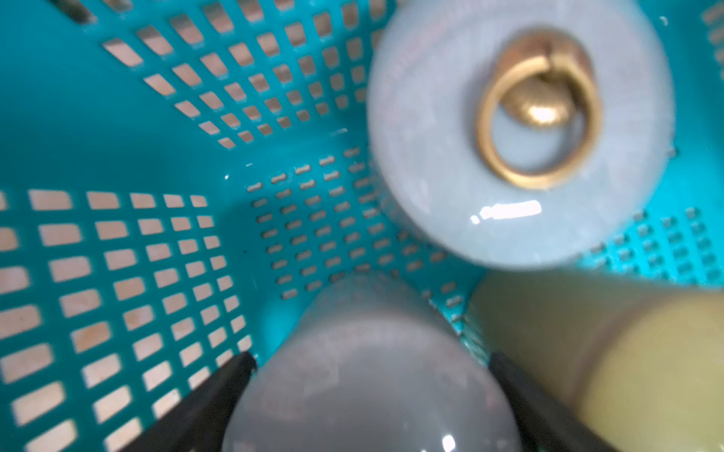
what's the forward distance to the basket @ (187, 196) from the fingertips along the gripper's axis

Roughly 53 mm.

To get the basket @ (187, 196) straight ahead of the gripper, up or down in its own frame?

It's up.

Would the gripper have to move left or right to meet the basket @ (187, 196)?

Pretty sure it's left.

